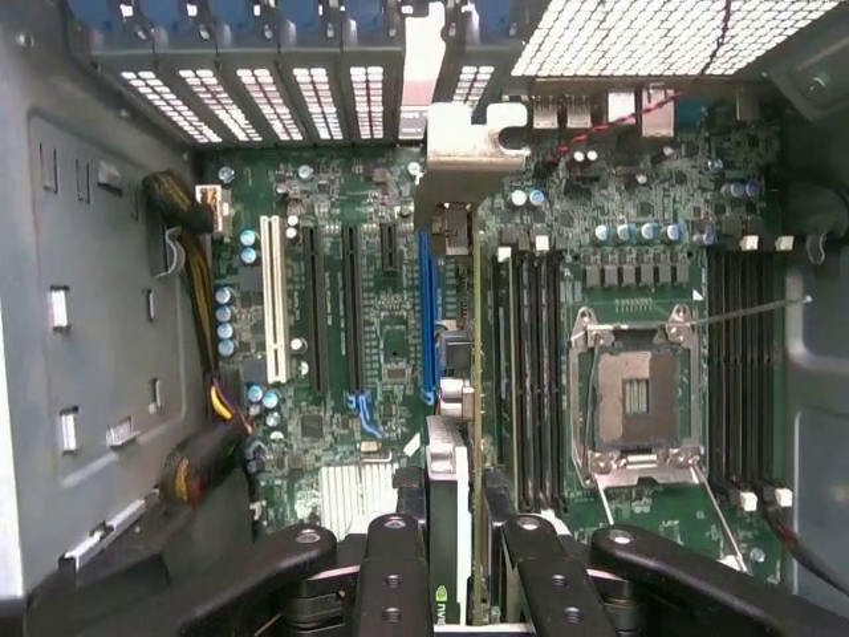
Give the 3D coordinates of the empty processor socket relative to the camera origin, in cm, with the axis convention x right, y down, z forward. (12.2, 4.2, 29.6)
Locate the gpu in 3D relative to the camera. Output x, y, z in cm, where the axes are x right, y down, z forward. (0.7, 4.2, 13.3)
